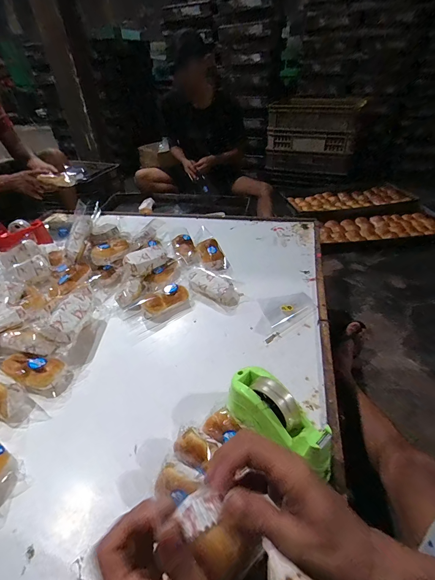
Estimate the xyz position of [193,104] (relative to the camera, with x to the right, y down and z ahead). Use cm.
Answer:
(-13.4, -104.4, 167.7)

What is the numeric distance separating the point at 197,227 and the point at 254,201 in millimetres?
711

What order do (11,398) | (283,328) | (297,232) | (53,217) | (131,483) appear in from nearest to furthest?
(131,483) → (11,398) → (283,328) → (297,232) → (53,217)

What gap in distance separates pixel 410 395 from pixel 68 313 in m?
1.02

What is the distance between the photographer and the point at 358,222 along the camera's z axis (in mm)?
1781

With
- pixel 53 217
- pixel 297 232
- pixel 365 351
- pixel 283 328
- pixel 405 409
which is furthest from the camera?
pixel 53 217

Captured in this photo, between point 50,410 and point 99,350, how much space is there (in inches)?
6.28

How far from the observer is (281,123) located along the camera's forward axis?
2110 millimetres

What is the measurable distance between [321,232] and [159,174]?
3.228ft

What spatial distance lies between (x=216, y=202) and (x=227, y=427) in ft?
4.65

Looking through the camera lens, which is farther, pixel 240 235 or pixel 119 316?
pixel 240 235

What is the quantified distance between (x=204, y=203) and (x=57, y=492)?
59.47 inches

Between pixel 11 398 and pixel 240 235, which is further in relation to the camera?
pixel 240 235

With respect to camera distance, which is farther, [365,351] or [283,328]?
[365,351]

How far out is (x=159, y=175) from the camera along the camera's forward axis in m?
1.74

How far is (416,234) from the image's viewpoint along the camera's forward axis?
5.272 feet

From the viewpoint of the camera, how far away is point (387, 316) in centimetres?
115.9

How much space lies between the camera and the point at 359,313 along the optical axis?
118.5 cm

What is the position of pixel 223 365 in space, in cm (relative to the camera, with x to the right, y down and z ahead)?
(1.3, 17.0, 66.8)

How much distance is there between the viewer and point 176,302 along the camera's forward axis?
2.678 ft

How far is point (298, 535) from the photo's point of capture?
205 millimetres

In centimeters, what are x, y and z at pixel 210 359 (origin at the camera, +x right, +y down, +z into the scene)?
(-1.5, 15.9, 68.4)

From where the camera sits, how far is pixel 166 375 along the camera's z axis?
25.94 inches
